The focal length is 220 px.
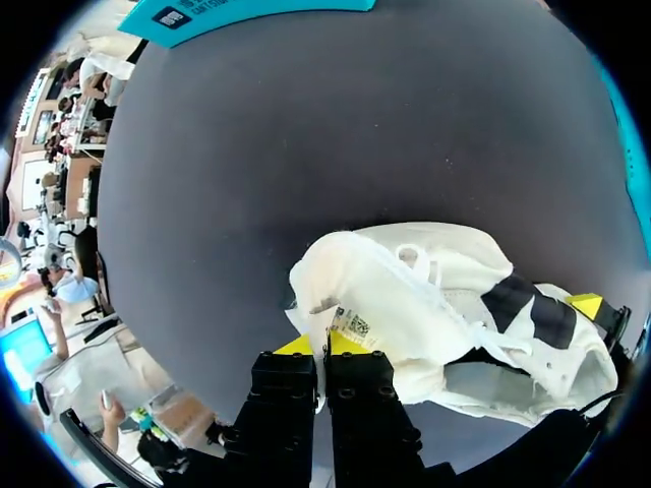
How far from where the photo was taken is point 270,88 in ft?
0.498

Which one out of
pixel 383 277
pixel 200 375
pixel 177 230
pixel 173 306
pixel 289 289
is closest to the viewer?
pixel 383 277

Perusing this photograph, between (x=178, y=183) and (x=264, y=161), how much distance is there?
12.4cm

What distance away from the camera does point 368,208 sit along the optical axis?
0.151 meters

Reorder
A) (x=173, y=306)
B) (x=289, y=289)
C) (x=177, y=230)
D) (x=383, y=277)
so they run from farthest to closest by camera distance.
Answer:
1. (x=173, y=306)
2. (x=177, y=230)
3. (x=289, y=289)
4. (x=383, y=277)

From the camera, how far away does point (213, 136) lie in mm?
177

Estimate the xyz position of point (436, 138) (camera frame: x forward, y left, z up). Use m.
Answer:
(0.126, -0.082, 0.080)

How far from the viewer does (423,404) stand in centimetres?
16.5

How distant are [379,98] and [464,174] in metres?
0.085

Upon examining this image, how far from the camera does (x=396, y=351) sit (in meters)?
0.105

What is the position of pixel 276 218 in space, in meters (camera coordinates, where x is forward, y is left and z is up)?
(0.172, 0.039, 0.025)

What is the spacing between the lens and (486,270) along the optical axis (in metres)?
0.115

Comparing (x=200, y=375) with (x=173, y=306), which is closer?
(x=173, y=306)

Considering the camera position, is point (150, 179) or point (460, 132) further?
point (150, 179)

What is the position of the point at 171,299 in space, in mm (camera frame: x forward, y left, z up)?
(243, 215, -71)

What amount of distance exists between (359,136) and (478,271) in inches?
5.03

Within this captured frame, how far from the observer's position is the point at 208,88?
0.169 meters

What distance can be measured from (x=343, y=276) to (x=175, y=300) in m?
0.256

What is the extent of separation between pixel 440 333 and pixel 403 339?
0.021 m

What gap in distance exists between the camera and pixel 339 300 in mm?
114

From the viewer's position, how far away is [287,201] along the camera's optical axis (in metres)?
0.167

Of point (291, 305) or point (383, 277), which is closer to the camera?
point (383, 277)

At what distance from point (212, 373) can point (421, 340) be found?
29.9 cm
